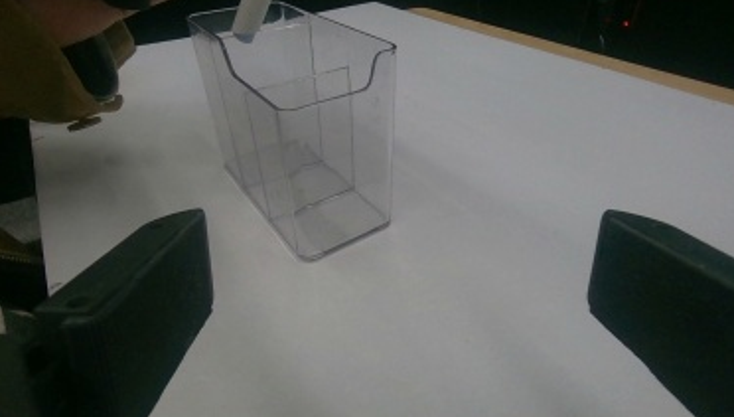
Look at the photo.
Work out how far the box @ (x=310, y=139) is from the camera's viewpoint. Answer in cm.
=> Around 18.5 cm
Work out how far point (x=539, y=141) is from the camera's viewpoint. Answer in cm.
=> Around 33.0 cm
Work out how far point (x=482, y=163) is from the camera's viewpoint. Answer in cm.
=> Around 30.7 cm
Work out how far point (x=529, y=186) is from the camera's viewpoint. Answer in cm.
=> Around 28.3 cm
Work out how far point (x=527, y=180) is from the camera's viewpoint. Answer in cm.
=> Around 28.8 cm
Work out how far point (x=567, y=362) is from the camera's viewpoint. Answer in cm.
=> Around 18.0 cm
